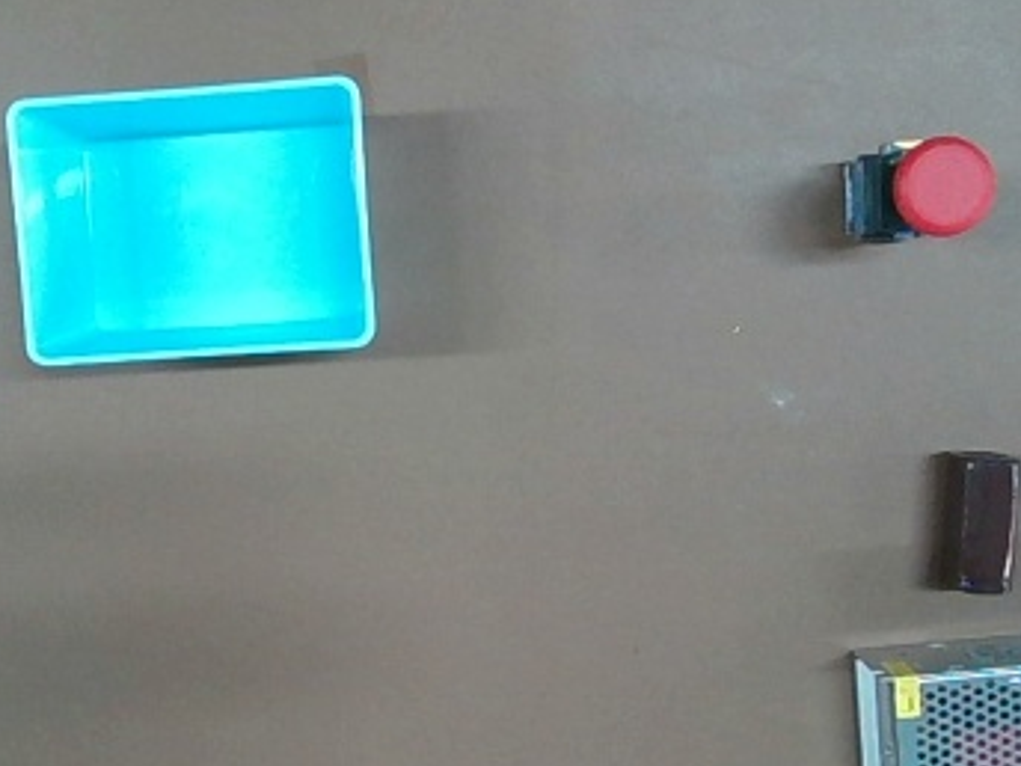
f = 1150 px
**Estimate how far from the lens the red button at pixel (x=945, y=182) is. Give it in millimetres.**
Roughly 447 millimetres

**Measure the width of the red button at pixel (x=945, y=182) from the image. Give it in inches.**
Roughly 1.5 inches

